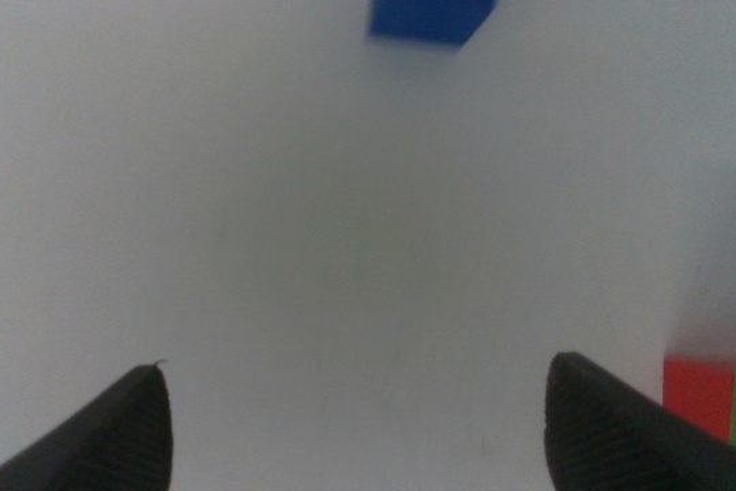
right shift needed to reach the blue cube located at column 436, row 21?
yes

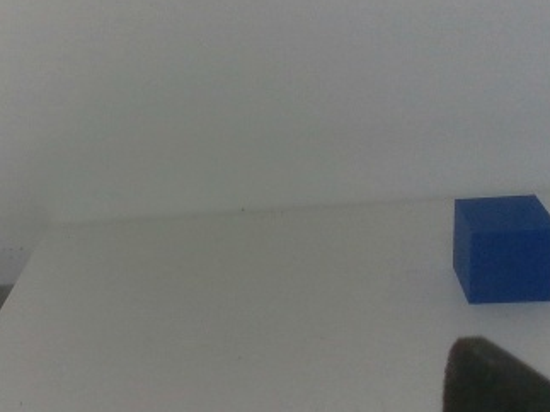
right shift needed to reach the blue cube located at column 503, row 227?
yes

